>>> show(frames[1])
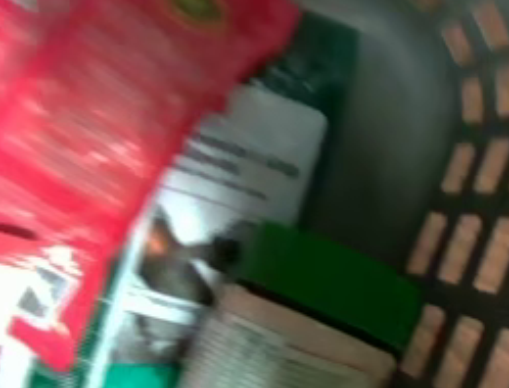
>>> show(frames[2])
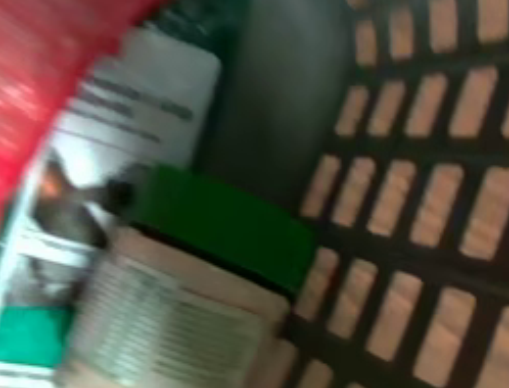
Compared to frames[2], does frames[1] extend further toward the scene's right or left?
left
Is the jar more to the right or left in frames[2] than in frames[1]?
left
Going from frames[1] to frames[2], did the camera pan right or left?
right
